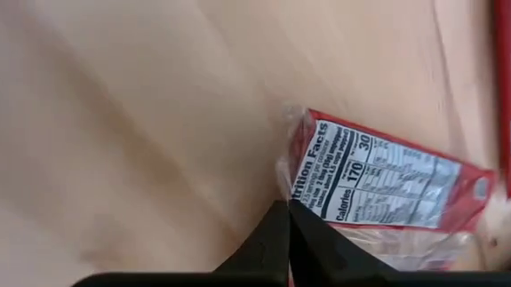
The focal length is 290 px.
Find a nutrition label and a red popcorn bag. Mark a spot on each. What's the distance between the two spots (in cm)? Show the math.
Nutrition label: at (370, 181), depth ≈ 13.4 cm
Red popcorn bag: at (400, 195), depth ≈ 14.6 cm
Offset in the image plane ≈ 2.2 cm
Depth offset = 14.6 - 13.4 = 1.2 cm
Distance = sqrt(offset in the image plane^2 + depth offset^2) = sqrt(2.2^2 + 1.2^2) = 2.5 cm
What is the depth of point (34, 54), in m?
0.081
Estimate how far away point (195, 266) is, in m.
0.127
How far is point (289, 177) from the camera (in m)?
0.122
